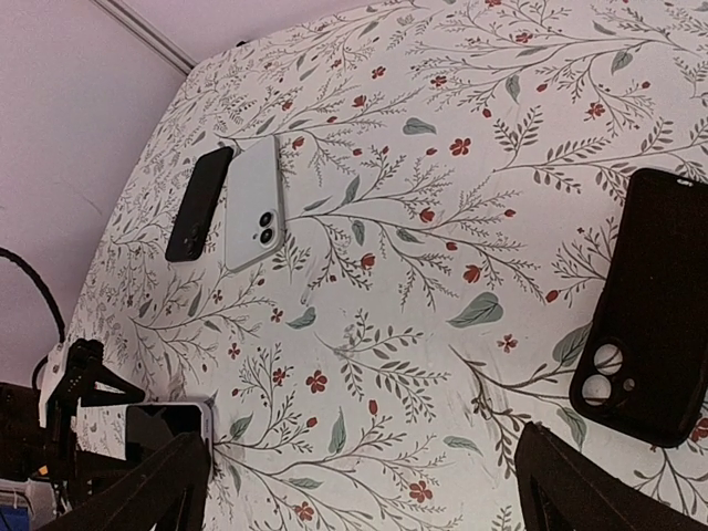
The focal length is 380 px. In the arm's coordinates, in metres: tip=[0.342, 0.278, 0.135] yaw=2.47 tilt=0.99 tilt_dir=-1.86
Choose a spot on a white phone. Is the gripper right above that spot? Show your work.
White phone: at (254, 229)
Going straight down, the gripper lands at: (470, 437)
Error right in the image ~ -0.171 m
Error up in the image ~ 0.181 m
Image right, in the arm's axes = (cos(yaw), sin(yaw)) = (cos(2.47), sin(2.47)) = (-0.783, 0.622)
Image up, in the arm's axes = (-sin(yaw), cos(yaw)) = (-0.622, -0.783)
Move = error right * image right + error up * image up = -0.171 * (-0.783, 0.622) + 0.181 * (-0.622, -0.783) = (0.021, -0.248) m
Target = tip + move = (0.342, 0.278) + (0.021, -0.248) = (0.363, 0.030) m
Length of the move = sqrt(0.021**2 + (-0.248)**2) = 0.249 m
Lined up (within 0.02 m)? 0.249 >= 0.02, so no
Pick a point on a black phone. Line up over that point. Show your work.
Black phone: at (193, 221)
Going straight down, the gripper lands at: (470, 437)
Error right in the image ~ -0.277 m
Error up in the image ~ 0.225 m
Image right, in the arm's axes = (cos(yaw), sin(yaw)) = (cos(2.47), sin(2.47)) = (-0.783, 0.622)
Image up, in the arm's axes = (-sin(yaw), cos(yaw)) = (-0.622, -0.783)
Move = error right * image right + error up * image up = -0.277 * (-0.783, 0.622) + 0.225 * (-0.622, -0.783) = (0.077, -0.348) m
Target = tip + move = (0.342, 0.278) + (0.077, -0.348) = (0.419, -0.070) m
Length of the move = sqrt(0.077**2 + (-0.348)**2) = 0.356 m
Lined up already (within 0.02 m)? 0.356 >= 0.02, so no
